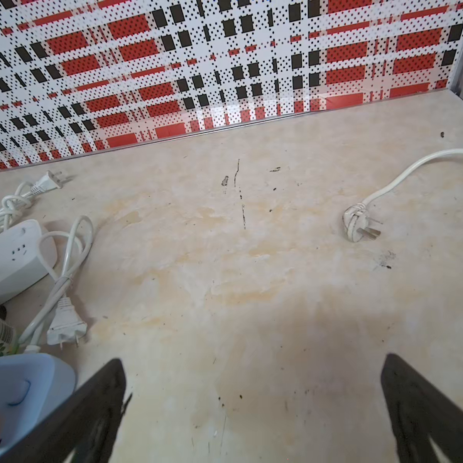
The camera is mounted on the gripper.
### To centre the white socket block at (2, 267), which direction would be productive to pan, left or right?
left

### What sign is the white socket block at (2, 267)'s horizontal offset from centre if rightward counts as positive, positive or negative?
negative

